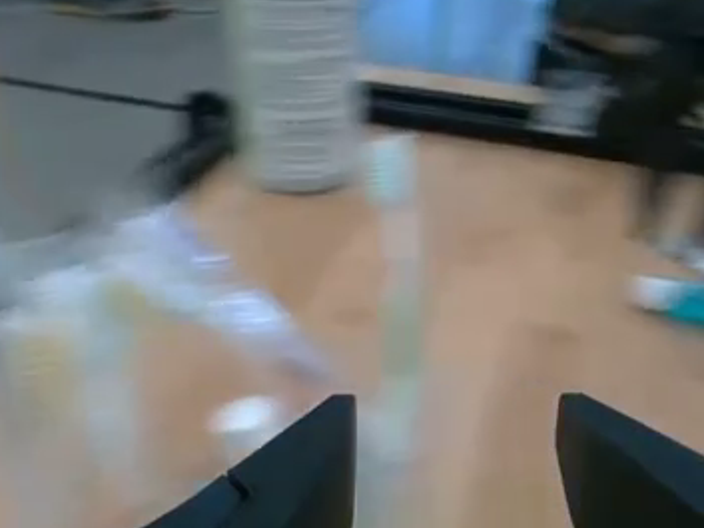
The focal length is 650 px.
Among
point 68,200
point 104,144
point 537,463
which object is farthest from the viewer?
point 104,144

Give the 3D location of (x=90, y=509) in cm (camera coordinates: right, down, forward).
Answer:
(-12.9, 12.1, 32.0)

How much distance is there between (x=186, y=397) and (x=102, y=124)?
2654 mm

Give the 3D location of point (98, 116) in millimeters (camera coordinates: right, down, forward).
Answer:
(-1070, -623, 2857)

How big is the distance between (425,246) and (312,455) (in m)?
0.436

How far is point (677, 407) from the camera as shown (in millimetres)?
365

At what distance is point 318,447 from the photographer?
8.2 cm

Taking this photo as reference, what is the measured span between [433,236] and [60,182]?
7.105 feet

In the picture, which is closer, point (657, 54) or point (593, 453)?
point (593, 453)

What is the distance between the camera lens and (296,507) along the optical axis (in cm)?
6.7

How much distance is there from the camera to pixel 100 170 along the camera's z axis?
2444 millimetres

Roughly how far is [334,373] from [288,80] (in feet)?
0.816

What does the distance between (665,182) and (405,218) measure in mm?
273

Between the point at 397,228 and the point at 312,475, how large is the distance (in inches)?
18.24

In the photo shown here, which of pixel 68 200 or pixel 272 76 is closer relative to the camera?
pixel 272 76

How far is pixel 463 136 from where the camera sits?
0.677 metres

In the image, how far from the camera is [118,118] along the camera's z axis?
2840 millimetres

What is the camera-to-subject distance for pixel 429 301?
45.2cm

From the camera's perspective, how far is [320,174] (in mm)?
571

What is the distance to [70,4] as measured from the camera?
422.0cm

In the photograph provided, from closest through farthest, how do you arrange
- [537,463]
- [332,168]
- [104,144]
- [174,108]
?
[537,463]
[332,168]
[104,144]
[174,108]

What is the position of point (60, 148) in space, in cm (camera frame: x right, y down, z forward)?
(-112.0, -44.3, 259.9)

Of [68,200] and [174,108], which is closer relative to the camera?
[68,200]
